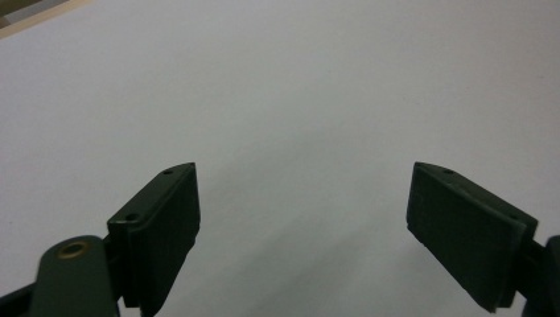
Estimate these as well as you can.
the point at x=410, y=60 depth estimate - 7.6 inches.
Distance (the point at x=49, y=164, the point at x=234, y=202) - 5.1 inches.
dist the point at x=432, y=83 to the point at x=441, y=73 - 0.5 inches.
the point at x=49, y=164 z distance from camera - 7.2 inches.
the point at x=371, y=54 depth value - 7.9 inches.
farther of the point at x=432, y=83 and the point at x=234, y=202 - The point at x=432, y=83.
